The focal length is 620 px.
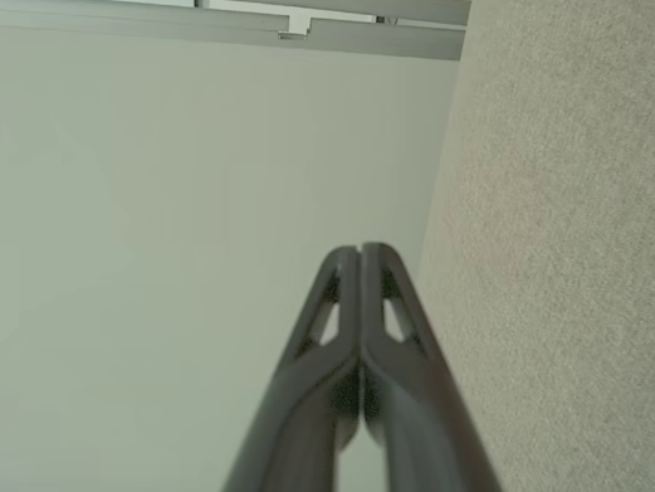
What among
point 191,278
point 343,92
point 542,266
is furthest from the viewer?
point 191,278

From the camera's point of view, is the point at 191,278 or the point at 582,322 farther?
the point at 191,278

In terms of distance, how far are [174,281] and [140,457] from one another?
0.369m

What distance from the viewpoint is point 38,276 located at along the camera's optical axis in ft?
2.823

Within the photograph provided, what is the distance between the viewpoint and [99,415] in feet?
3.317

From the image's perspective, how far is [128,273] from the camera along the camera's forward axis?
87.3 cm

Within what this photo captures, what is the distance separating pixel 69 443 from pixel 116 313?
0.938 feet

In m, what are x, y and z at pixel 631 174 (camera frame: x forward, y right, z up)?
(0.223, 0.111, 0.026)

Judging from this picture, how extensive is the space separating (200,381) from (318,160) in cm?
41.9

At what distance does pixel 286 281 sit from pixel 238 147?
221 millimetres

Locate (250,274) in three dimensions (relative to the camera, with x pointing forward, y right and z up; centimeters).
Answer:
(90.0, -11.0, -4.1)

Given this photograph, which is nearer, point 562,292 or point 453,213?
point 562,292

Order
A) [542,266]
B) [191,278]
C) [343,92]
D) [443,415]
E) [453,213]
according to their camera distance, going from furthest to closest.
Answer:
[191,278] → [343,92] → [453,213] → [542,266] → [443,415]

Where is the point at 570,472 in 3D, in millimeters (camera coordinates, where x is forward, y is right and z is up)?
(264, 102, -95)

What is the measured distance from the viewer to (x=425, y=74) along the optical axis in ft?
2.503

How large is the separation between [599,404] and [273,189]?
2.062 feet

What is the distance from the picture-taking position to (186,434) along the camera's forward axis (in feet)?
3.462

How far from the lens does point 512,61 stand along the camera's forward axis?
1.094 ft

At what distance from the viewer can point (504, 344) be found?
1.085ft

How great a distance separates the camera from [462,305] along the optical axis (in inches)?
15.83

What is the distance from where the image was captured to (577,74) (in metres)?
0.261

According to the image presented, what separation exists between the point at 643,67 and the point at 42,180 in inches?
29.13

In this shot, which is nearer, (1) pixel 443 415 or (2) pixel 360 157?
(1) pixel 443 415
